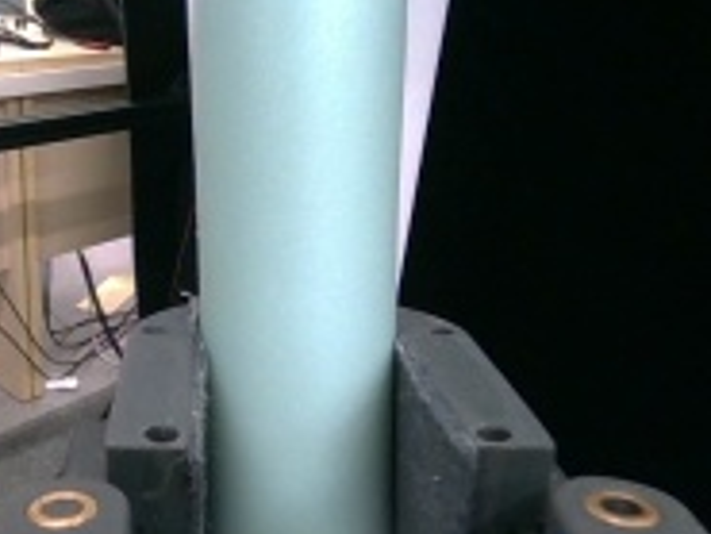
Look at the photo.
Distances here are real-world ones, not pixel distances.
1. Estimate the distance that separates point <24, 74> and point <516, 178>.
about 86.8 centimetres
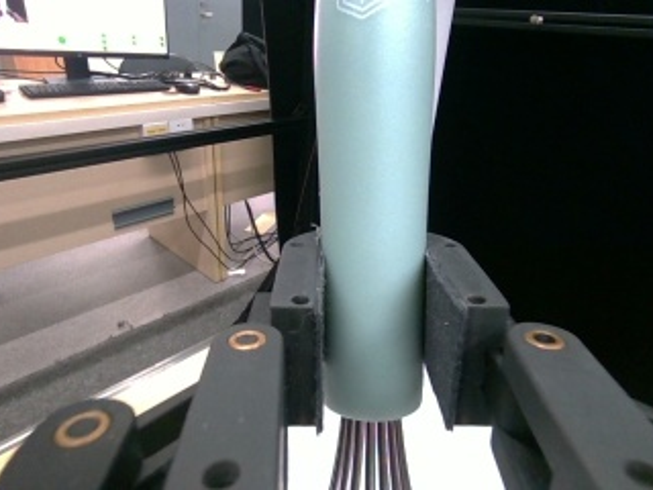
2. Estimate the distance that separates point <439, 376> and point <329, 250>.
about 3.4 centimetres
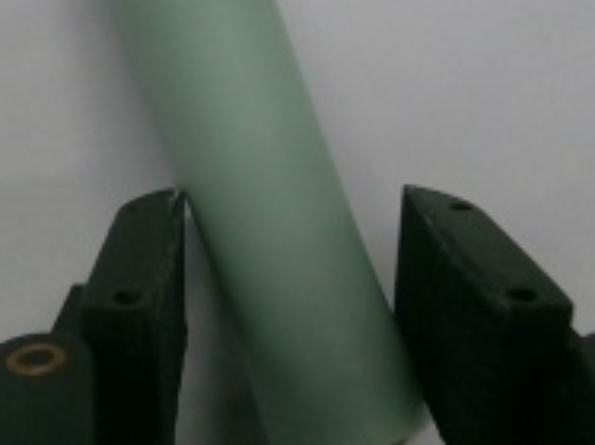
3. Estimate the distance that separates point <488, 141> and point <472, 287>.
about 6.2 centimetres
